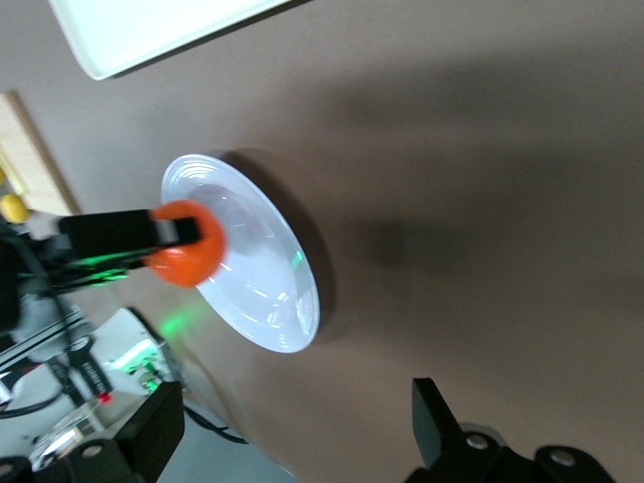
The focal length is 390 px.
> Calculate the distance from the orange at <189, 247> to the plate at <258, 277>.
About 10.0 centimetres.
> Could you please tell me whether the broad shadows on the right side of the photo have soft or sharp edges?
Soft edges
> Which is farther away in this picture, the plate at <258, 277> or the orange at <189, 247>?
The plate.
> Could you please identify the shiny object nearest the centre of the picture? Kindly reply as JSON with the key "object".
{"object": "white plate"}
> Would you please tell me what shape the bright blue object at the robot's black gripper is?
Round, but it's orange, not blue.
